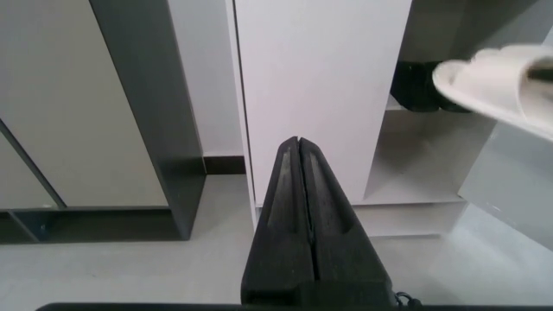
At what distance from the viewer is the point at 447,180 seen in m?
0.76

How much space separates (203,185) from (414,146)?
69.1 centimetres

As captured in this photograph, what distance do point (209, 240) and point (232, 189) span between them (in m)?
0.20

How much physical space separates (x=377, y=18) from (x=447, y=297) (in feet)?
2.18

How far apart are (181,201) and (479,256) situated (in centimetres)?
82.7

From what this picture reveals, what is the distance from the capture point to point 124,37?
516 millimetres

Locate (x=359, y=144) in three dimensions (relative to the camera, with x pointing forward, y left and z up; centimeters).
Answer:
(60.4, -18.4, 3.5)

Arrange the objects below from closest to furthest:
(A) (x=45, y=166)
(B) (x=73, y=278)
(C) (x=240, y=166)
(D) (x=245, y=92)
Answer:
(D) (x=245, y=92) < (A) (x=45, y=166) < (B) (x=73, y=278) < (C) (x=240, y=166)

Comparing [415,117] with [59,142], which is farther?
[415,117]

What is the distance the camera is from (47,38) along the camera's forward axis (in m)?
0.47

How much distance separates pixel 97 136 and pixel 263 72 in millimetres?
366

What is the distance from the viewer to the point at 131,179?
26.44 inches

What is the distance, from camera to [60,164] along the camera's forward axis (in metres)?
0.65

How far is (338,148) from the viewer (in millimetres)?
610

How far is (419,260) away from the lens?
777 mm

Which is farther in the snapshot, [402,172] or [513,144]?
[402,172]

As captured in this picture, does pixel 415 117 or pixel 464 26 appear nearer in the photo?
pixel 464 26

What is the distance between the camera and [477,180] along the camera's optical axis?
65.3 centimetres

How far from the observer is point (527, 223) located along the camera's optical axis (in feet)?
1.96

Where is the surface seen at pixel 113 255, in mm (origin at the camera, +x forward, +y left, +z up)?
(817, 441, -263)

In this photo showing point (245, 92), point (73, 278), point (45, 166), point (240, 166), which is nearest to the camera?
point (245, 92)

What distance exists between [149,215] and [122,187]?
19.0cm

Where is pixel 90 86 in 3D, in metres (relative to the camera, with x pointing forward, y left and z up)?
(0.524, 0.326, 0.135)
